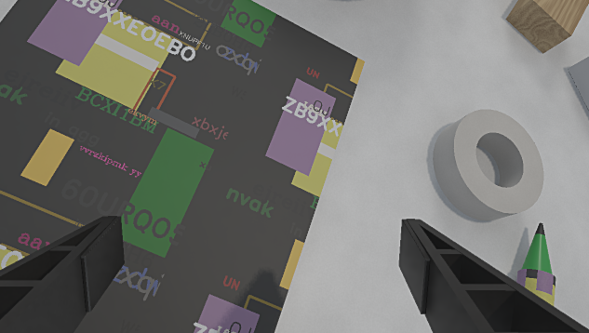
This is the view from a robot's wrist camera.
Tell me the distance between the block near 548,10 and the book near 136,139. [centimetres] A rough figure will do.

27cm

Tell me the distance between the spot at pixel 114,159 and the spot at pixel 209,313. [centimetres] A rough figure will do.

8cm

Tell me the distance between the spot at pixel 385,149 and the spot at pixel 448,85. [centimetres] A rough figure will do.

7cm

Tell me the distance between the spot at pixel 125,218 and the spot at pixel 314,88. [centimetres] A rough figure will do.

11cm

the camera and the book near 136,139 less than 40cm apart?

yes

